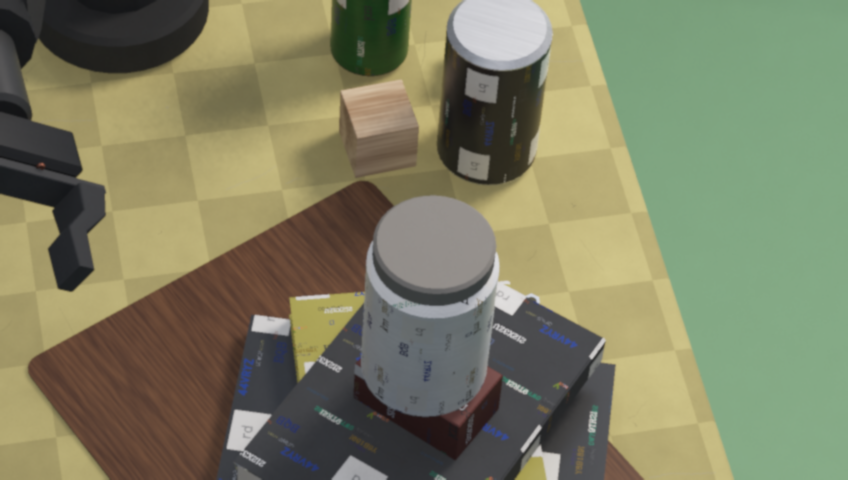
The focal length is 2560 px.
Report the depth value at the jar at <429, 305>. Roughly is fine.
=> roughly 1.4 m
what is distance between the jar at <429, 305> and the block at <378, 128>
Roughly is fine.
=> roughly 0.3 m
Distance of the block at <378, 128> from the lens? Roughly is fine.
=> roughly 1.6 m
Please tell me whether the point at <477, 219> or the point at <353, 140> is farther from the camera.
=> the point at <353, 140>
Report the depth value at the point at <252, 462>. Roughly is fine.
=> roughly 1.5 m
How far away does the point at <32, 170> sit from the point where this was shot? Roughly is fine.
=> roughly 1.3 m
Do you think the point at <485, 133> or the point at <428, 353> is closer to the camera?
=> the point at <428, 353>
